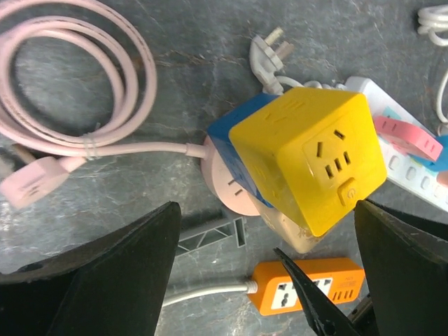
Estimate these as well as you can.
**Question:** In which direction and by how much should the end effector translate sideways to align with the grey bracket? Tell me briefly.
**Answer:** 40 mm left, more or less.

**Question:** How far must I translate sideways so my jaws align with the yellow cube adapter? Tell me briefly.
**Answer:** For the yellow cube adapter: 18 mm right.

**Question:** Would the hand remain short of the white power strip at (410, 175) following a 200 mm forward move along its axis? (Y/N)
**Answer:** N.

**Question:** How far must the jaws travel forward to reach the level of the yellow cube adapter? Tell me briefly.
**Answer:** Still 15 mm.

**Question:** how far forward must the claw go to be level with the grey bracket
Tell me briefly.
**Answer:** Estimated 60 mm.

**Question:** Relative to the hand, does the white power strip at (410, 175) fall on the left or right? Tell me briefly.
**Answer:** I'd say right.

